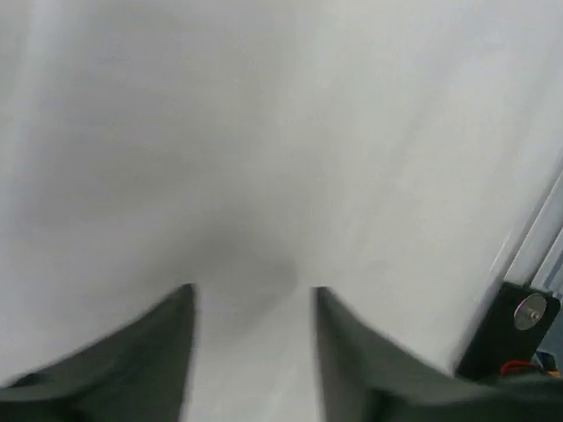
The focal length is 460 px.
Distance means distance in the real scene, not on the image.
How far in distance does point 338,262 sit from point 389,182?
54mm

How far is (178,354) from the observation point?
12.4cm

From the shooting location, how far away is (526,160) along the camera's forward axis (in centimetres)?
28.9

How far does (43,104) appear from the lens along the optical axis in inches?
7.23

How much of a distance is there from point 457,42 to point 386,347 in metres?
0.203

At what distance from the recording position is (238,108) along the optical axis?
0.701 feet

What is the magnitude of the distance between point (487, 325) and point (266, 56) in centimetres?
24.3

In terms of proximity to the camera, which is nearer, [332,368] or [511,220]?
[332,368]

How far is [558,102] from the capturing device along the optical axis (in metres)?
0.282

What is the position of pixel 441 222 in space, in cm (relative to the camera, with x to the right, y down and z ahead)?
(9.7, 0.7, 28.1)

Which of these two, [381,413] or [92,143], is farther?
[92,143]

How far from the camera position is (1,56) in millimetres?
174

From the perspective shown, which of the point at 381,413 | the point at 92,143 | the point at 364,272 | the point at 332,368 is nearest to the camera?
the point at 381,413

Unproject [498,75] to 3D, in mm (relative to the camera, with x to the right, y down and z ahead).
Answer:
(120, -75, 261)

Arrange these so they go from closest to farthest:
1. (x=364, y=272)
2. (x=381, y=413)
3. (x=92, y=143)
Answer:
1. (x=381, y=413)
2. (x=92, y=143)
3. (x=364, y=272)

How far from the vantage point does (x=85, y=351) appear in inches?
3.46

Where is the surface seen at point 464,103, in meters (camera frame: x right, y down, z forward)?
(0.101, -0.059, 0.259)

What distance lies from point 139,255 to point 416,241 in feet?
0.534

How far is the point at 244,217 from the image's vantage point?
0.233 meters

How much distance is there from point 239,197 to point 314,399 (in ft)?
0.497

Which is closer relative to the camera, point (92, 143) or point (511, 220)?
point (92, 143)

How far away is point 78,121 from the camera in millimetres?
191

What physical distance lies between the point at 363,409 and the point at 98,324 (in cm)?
18.5
